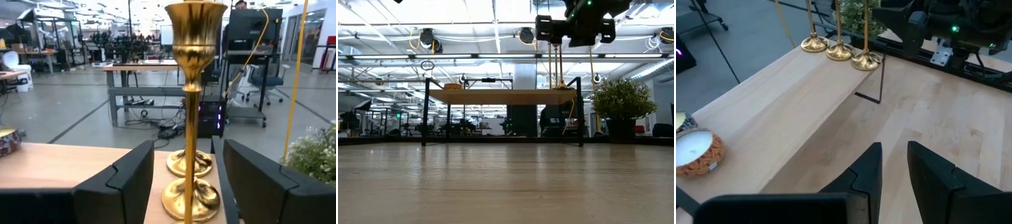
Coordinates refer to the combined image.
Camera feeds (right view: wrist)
From the current fingertip position, the orange holder at pixel 695,154 is reached by moving 8.9 in to the left, 2.9 in down and 4.4 in forward.
